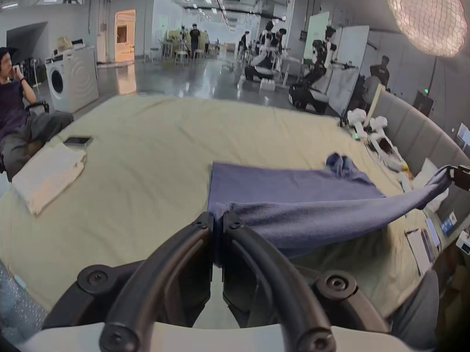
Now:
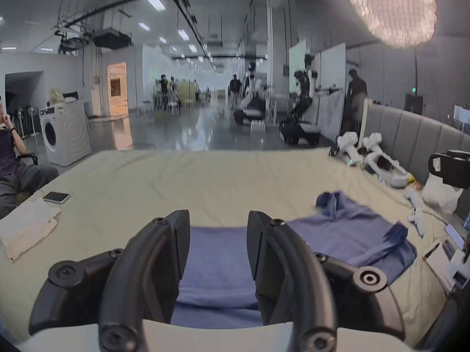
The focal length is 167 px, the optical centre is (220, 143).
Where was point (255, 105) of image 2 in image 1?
[267, 64]
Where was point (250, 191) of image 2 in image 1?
[270, 141]
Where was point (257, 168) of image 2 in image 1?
[275, 123]
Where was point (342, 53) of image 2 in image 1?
[364, 34]
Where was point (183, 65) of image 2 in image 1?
[195, 15]
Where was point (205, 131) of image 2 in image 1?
[210, 82]
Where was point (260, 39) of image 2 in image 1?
[280, 0]
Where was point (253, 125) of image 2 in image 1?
[263, 83]
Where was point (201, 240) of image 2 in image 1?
[233, 177]
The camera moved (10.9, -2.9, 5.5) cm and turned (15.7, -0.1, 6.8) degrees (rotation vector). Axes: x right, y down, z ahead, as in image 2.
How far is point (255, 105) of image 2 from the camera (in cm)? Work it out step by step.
Match in image 1: (267, 64)
Lens distortion: too large to triangulate
Depth by eye ≈ 422.2 cm
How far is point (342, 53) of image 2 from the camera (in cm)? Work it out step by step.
Match in image 1: (364, 34)
Lens distortion: too large to triangulate
Depth by eye ≈ 200.4 cm
